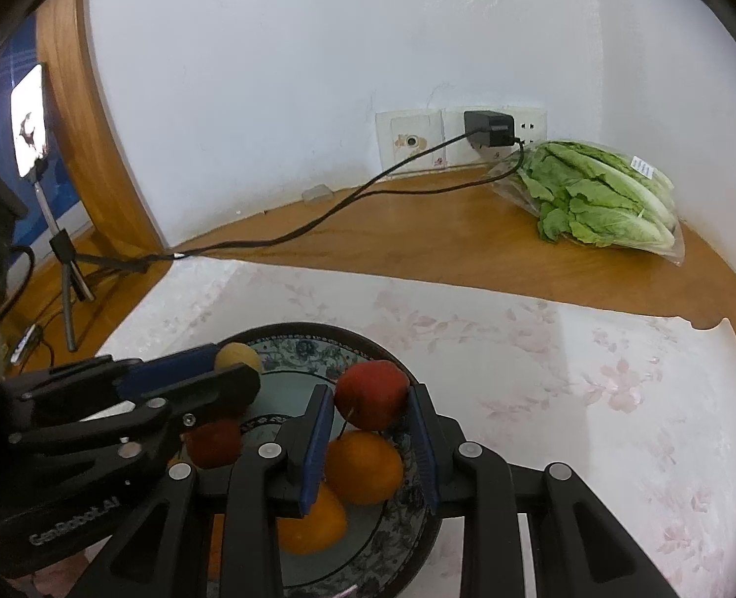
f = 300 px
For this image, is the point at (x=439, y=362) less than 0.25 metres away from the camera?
Yes
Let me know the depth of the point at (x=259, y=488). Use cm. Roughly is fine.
Approximately 6 centimetres
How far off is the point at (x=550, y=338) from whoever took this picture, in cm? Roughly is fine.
Approximately 16 centimetres
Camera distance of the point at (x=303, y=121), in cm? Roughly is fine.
Approximately 32 centimetres
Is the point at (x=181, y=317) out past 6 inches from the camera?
Yes
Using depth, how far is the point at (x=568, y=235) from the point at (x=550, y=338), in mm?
Approximately 143 millimetres
